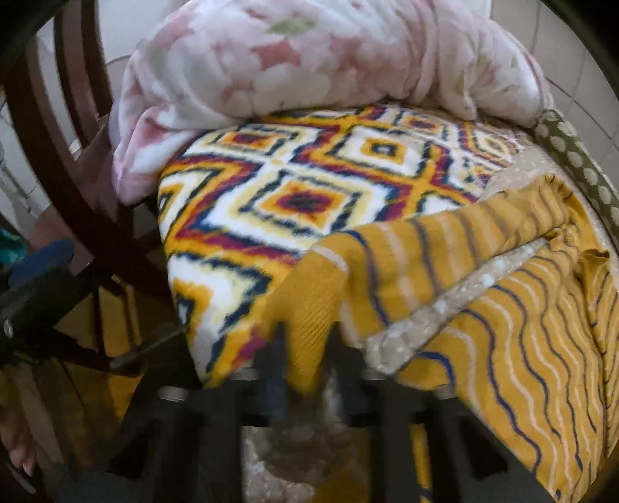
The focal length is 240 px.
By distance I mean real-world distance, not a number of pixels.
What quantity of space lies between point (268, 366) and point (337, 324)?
1.45 inches

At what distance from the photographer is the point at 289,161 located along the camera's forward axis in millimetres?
215

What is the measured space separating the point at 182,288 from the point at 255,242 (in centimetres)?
6.1

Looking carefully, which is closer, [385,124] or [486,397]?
[486,397]

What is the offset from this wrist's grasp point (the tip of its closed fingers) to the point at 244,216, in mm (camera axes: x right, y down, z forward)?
(-47, -74, 44)

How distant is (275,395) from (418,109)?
41.3 centimetres

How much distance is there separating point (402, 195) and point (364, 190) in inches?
1.38

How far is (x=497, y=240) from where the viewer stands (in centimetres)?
13.5

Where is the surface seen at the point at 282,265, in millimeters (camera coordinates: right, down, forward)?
(-15, 0, 156)

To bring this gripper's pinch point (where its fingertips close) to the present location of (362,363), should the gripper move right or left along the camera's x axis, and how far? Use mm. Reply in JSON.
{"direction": "right", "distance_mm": 21}

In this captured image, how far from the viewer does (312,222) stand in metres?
0.178

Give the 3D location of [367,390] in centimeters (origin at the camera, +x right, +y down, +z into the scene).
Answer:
(2.1, 4.3, 7.2)

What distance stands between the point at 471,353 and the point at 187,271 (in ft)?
0.605

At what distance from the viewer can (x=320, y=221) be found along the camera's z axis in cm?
17.9

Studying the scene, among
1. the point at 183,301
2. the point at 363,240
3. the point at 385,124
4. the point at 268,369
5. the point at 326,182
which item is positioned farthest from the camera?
the point at 385,124

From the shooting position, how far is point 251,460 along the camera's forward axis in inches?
3.72

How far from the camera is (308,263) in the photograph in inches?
4.40

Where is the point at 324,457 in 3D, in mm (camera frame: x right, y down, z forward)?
(10, 97, 92)

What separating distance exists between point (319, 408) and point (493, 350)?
0.109 meters

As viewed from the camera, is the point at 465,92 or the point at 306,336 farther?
the point at 465,92

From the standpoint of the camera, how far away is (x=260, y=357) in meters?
0.087

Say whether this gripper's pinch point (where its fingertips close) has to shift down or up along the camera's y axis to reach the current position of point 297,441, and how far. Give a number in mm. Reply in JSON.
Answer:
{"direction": "down", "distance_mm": 52}

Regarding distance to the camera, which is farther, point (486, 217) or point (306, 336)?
point (486, 217)

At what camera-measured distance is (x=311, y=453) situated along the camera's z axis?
0.093m

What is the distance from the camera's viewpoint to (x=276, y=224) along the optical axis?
0.173m

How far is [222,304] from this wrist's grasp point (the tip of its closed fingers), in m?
0.055

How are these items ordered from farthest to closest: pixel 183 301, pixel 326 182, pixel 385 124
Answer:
pixel 385 124, pixel 326 182, pixel 183 301
